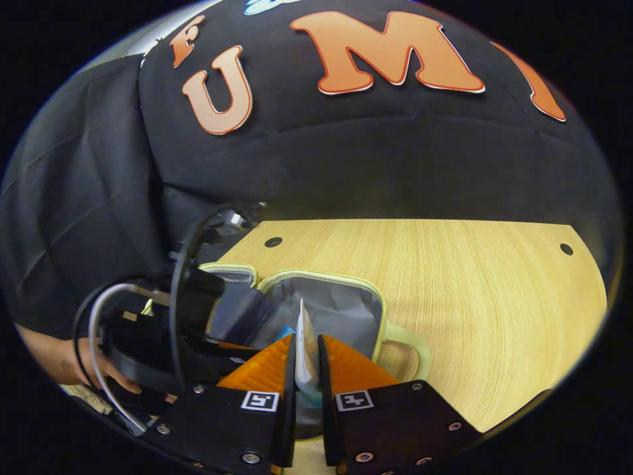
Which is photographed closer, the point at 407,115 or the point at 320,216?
the point at 407,115

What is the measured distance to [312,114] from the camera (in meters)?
0.391

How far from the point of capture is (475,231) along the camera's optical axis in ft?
1.374

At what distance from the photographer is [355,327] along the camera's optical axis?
11.19 inches

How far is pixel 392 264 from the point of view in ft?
1.337

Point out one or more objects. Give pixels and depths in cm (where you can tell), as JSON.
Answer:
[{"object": "wooden table", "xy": [473, 297], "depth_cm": 27.9}, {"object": "case", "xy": [335, 282], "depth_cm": 31.6}, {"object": "blue tube", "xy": [305, 359]}]

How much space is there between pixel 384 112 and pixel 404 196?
0.750 ft

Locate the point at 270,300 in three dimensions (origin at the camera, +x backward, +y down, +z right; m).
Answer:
(-0.335, 0.120, -0.076)

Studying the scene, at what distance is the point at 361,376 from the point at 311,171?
0.501 meters

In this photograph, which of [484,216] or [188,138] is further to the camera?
[188,138]

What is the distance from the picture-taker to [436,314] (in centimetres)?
28.0

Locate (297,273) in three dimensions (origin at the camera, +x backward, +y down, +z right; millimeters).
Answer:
(-343, 67, -32)

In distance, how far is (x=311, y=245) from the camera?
53.5cm

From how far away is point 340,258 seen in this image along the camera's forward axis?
1.520ft

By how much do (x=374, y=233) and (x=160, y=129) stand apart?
32.29 inches

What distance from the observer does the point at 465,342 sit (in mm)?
216

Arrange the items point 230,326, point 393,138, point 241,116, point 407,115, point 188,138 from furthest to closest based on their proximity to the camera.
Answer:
point 188,138 > point 241,116 > point 393,138 > point 407,115 > point 230,326

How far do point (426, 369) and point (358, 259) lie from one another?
292 millimetres
